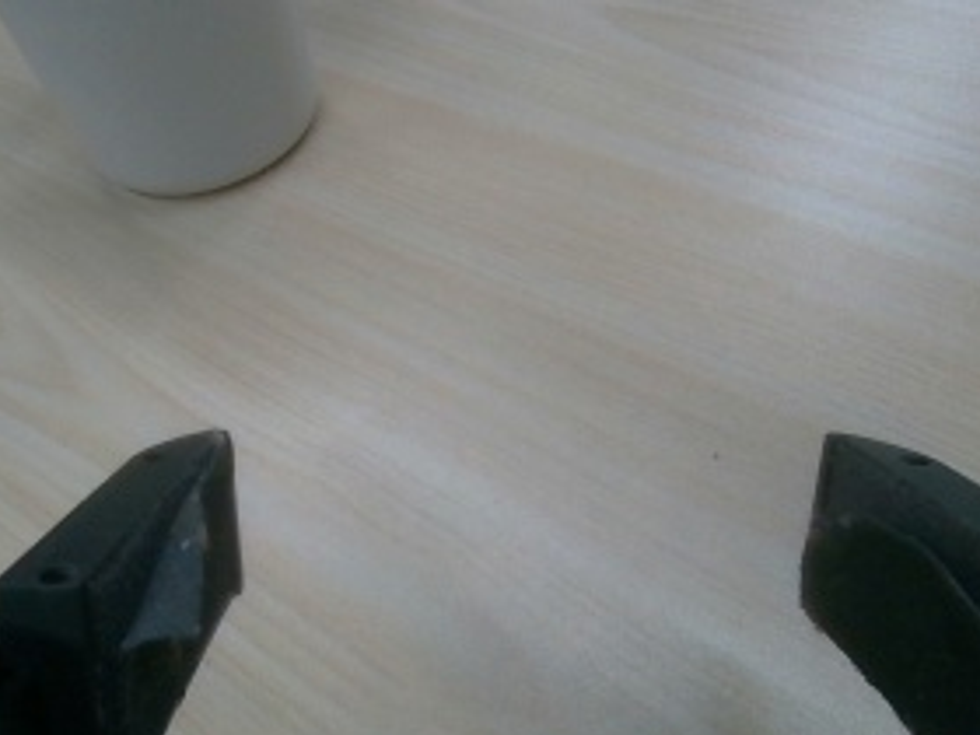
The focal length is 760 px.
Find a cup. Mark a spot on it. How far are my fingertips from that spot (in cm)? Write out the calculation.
Where the fingertips would meet: pixel (510, 464), depth ≈ 11.2 cm
Cup: pixel (176, 78), depth ≈ 19.2 cm
Forward = object depth - fingertip depth = 19.2 - 11.2 = 8.0 cm
Right of the fingertips ≈ -7.8 cm
Down from the fingertips ≈ -9.3 cm
Straight-line distance = sqrt(forward^2 + right^2 + down^2) = sqrt(8.0^2 + (-7.8)^2 + (-9.3)^2) = 14.5 cm
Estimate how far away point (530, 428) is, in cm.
15.7
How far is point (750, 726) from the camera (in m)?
0.12
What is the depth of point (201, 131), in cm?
20.3
